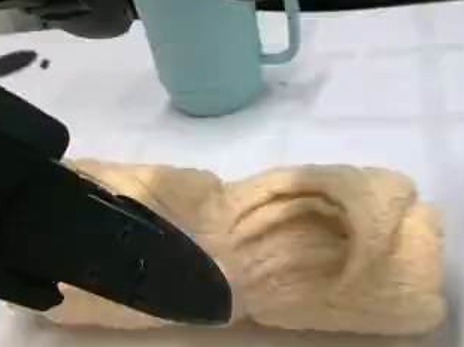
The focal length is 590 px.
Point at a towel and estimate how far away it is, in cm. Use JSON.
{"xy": [291, 247], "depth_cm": 20.6}
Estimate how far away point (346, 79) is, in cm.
41.3
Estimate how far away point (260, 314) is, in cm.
21.6
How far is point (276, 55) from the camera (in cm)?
42.2
